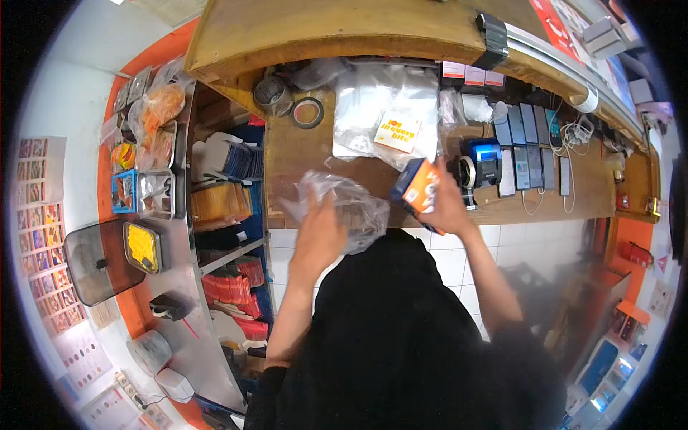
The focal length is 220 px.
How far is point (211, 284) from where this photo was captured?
3.704 feet

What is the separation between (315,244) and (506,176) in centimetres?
69.8

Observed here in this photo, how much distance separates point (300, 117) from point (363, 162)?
24.6cm

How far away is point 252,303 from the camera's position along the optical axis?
1.41m

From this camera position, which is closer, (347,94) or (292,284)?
(292,284)

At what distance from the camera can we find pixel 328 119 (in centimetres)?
65.2

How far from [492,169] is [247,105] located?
29.32 inches

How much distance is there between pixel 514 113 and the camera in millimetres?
601

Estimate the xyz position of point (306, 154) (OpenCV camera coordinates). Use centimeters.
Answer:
(-13.4, -17.2, 67.0)

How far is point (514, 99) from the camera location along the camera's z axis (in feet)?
1.95

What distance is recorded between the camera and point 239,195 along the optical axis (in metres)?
1.27

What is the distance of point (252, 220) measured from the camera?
142.6 cm

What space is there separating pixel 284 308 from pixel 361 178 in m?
0.46

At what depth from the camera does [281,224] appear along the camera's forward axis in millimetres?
704

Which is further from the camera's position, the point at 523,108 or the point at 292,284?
the point at 523,108

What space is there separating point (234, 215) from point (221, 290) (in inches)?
18.85

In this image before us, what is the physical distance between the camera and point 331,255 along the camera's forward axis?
338mm

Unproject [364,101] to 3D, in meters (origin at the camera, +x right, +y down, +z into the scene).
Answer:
(0.043, -0.318, 0.592)

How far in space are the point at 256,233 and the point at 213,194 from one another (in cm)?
45.6

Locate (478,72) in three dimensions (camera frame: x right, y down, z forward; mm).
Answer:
(405, -430, 509)
